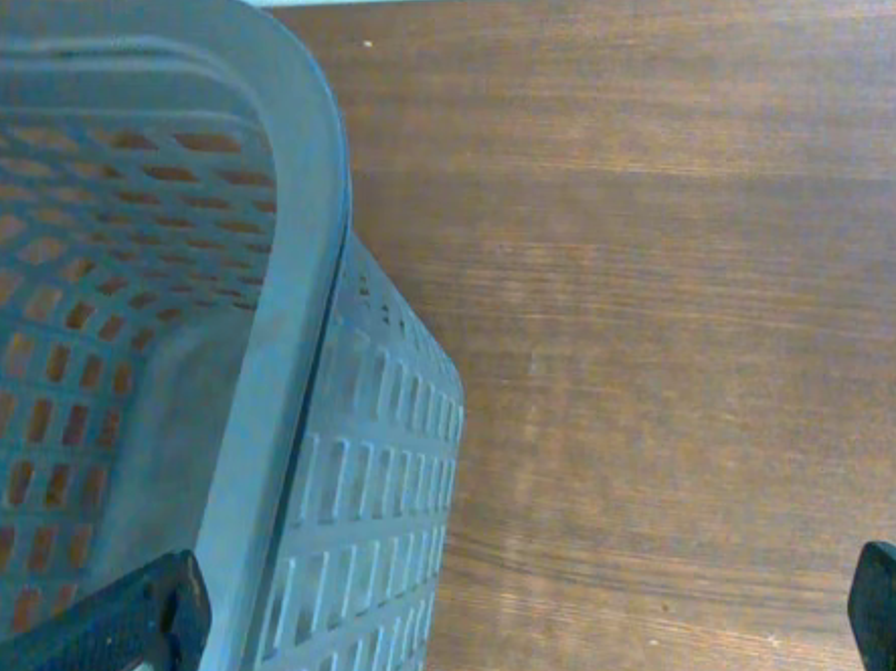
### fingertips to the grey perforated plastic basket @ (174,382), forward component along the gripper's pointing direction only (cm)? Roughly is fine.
32

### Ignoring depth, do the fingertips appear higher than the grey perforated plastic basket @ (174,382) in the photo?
no

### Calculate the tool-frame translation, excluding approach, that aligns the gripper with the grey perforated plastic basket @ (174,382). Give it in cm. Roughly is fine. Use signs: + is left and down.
(25, 15)

